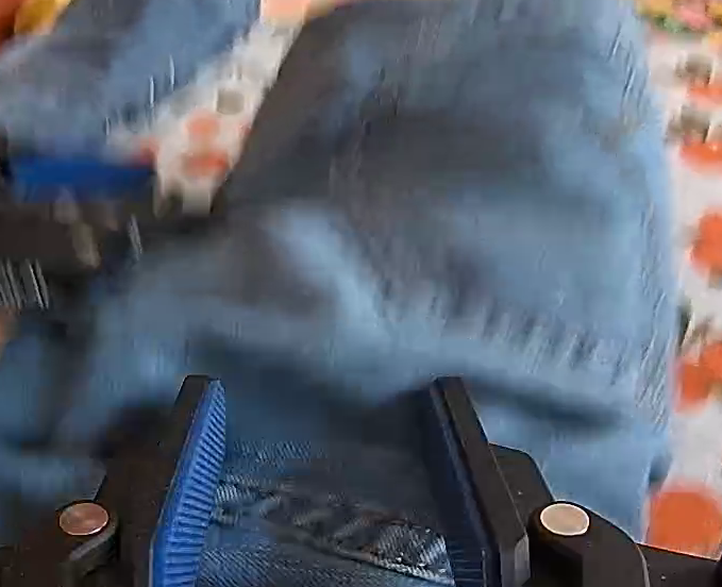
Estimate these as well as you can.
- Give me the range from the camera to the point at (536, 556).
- 3.0 in
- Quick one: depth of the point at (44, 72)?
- 14.9 in
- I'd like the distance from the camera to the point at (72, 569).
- 2.7 in
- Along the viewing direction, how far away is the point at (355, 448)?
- 4.6 in
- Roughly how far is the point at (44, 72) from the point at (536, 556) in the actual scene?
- 16.3 in
